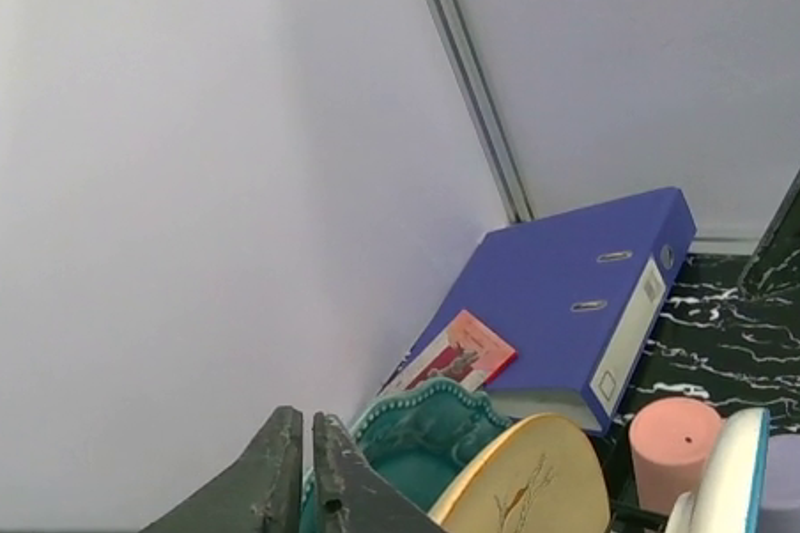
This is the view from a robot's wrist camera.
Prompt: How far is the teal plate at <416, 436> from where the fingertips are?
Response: 185 millimetres

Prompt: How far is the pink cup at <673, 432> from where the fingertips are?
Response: 419 millimetres

